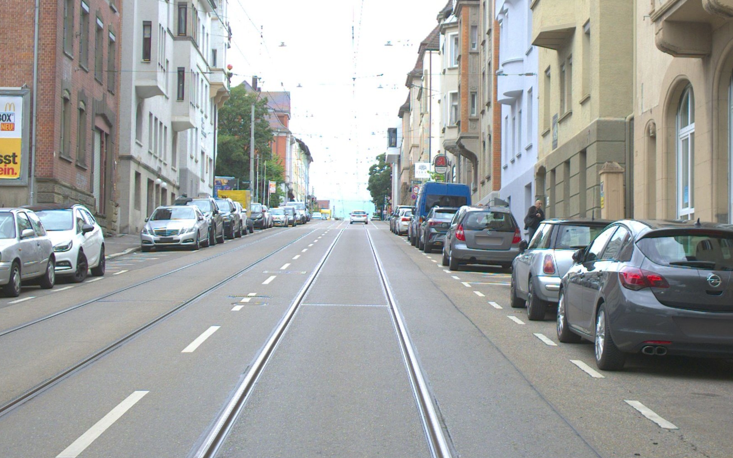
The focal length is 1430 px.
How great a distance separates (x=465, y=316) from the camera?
782 inches

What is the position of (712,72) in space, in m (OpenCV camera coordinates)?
(5.85, -2.63, 24.15)

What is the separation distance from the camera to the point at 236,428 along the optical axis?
996 centimetres

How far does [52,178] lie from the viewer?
43.2 m

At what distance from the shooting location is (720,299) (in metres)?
12.8

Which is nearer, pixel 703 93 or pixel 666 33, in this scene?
pixel 703 93

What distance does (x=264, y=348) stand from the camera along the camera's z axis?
15171mm

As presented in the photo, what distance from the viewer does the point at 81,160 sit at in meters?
45.5

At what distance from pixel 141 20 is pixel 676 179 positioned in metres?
36.0

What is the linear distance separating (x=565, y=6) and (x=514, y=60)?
14.8m

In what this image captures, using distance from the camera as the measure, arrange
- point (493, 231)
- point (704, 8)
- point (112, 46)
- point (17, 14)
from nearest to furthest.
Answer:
point (704, 8) → point (493, 231) → point (17, 14) → point (112, 46)

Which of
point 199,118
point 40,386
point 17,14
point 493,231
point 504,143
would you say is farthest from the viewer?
point 199,118

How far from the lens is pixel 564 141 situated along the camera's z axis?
140 feet

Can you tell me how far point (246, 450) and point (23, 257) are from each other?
14124 millimetres

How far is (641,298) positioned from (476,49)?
55665mm

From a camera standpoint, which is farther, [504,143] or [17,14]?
[504,143]

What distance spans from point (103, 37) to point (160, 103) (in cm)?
1392

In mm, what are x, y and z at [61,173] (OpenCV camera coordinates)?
(-9287, -1682, 43367)

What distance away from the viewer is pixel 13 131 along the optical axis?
4330cm

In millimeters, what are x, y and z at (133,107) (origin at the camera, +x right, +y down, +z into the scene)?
(-9574, -4959, 58492)

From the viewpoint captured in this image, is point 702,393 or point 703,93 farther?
point 703,93

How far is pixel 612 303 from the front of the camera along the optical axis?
1368 centimetres

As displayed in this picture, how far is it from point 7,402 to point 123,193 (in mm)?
43444
